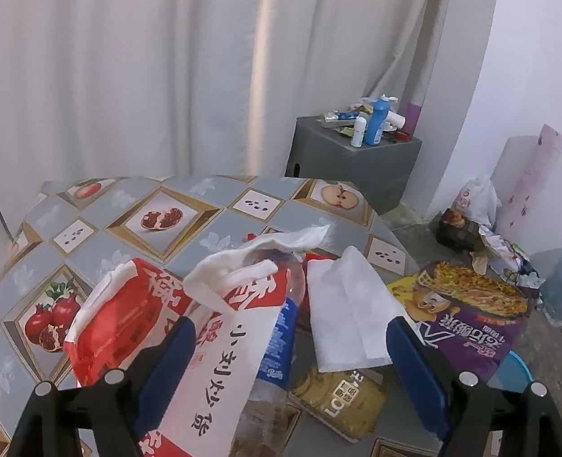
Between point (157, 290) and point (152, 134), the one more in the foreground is point (157, 290).
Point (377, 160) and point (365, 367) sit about 91.0 cm from each other.
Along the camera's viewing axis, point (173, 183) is 44.5 cm out.
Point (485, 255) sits 107.8 cm from the camera.
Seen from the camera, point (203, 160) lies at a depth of 103.8 cm.
